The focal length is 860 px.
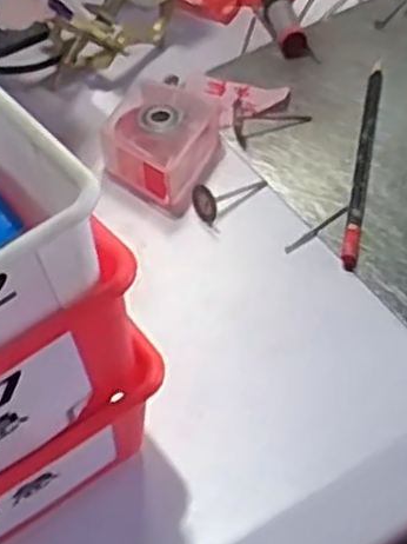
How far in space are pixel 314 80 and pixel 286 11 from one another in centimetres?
6.3

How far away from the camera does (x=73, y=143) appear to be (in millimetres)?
516

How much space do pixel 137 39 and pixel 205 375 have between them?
259 mm

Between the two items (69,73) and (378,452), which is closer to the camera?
(378,452)

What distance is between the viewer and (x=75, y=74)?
0.547 metres

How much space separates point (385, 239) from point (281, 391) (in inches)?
4.24

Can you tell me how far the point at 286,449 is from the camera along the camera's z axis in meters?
0.387

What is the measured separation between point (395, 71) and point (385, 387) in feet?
0.729

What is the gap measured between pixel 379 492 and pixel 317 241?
0.454ft

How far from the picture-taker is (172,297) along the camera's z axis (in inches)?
17.29

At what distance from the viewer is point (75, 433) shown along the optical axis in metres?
0.314

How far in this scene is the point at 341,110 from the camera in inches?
20.23

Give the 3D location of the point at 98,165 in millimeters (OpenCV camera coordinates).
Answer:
(-62, -62, 503)

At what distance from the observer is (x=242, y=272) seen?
1.463 ft

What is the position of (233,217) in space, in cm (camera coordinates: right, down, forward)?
(1.6, -2.9, 46.4)

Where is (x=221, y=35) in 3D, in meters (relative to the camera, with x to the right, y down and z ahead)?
(0.012, -0.157, 0.580)

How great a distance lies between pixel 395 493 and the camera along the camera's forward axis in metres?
0.377

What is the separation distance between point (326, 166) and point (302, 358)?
130 millimetres

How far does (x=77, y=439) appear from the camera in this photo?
1.033ft

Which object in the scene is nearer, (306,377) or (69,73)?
(306,377)
